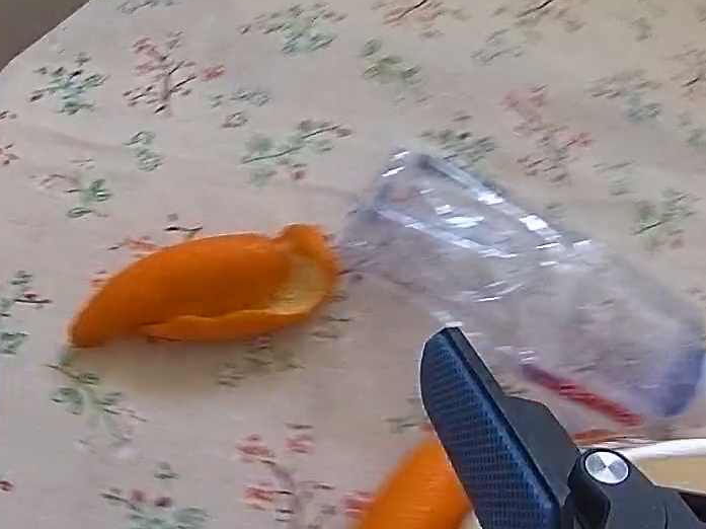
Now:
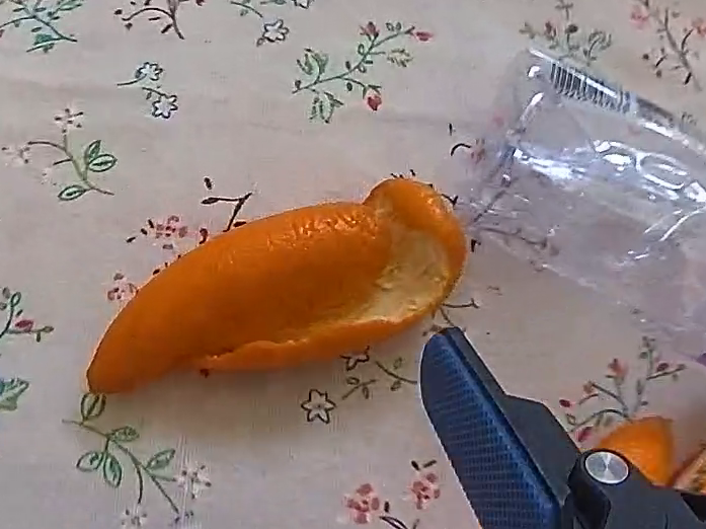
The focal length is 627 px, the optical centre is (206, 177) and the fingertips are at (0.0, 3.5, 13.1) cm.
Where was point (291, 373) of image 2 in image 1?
[211, 348]
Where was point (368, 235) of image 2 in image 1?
[271, 259]
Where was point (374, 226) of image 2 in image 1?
[276, 253]
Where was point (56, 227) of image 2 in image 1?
[62, 234]
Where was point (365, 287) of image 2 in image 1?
[267, 294]
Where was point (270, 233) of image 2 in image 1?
[206, 249]
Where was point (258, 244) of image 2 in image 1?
[196, 255]
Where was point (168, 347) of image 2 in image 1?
[127, 319]
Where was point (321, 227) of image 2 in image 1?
[240, 250]
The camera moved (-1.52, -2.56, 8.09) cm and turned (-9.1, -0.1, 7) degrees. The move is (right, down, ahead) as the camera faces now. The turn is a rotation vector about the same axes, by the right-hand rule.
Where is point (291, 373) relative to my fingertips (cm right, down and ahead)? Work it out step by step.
Same point in image 1: (211, 348)
Lens distortion: small
With the camera's turn undone = (211, 348) rotated by (9.1, 0.1, -7) degrees = (226, 243)
Shift in y = 243 - 373 = -130 px
Pixels from centre = 243 - 177 = 66 px
Depth = (focal length * move down - pixels from centre * move ahead) / shift = (627 * (-2.56) - 66 * 8.09) / (-130) = (-1605.12 - 533.94) / (-130) = -2139.06 / (-130) = 16.5 cm
Right of the camera ~ 2.3 cm
Down from the camera ~ 5.4 cm
Offset = (right, down, depth) - fingertips = (2.3, 5.4, 16.5) - (0.0, 3.5, 13.1) = (2.3, 1.9, 3.4) cm
Between the fingers? no
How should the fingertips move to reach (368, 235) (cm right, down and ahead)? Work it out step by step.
Same point in image 1: (271, 259)
Lens distortion: small
With the camera's turn undone = (271, 259) rotated by (9.1, 0.1, -7) degrees = (275, 151)
Shift in x = 275 - 368 = -93 px
Pixels from centre = 275 - 206 = 69 px
Depth = (focal length * move right - pixels from centre * move ahead) / shift = (627 * (-1.52) - 69 * 8.09) / (-93) = (-953.04 - 558.21) / (-93) = -1511.25 / (-93) = 16.2 cm
Right of the camera = (x - centre x) * depth / focal length = (368 - 206) * 16.2 / 627 = 4.2 cm
Down from the camera = (y - centre y) * depth / focal length = (235 - 177) * 16.2 / 627 = 1.5 cm
Offset = (right, down, depth) - fingertips = (4.2, 1.5, 16.2) - (0.0, 3.5, 13.1) = (4.2, -2.0, 3.1) cm
Between the fingers? no
